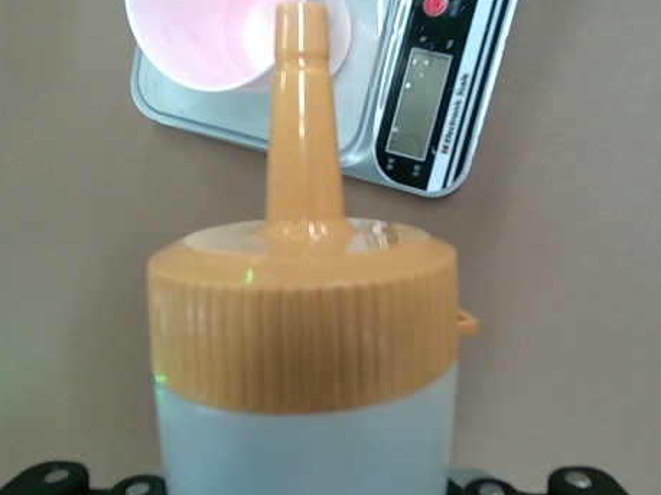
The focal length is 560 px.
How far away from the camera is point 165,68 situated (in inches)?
8.57

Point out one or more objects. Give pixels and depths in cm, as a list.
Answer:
- sauce bottle [302,393]: 7.6 cm

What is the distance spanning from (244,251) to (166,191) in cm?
30.5

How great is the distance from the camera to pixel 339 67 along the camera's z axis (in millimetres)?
280

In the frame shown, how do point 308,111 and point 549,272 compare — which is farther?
point 549,272

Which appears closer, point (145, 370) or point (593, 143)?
point (593, 143)

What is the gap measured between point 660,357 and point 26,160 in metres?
0.426

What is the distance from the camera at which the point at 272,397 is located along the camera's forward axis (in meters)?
0.076

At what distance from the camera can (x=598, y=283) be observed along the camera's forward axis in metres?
0.281

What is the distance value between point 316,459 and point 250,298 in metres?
0.025

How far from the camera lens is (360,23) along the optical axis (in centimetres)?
27.5

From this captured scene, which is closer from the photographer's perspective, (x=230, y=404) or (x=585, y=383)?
(x=230, y=404)

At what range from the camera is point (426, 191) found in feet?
0.946

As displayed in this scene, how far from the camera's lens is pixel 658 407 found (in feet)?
0.909

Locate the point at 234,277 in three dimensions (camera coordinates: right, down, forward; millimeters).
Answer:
(-13, 4, 76)

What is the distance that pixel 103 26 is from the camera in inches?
14.78

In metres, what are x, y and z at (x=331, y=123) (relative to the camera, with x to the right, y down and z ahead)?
(0.000, -0.021, 0.094)

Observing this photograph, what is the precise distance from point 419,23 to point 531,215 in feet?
0.379
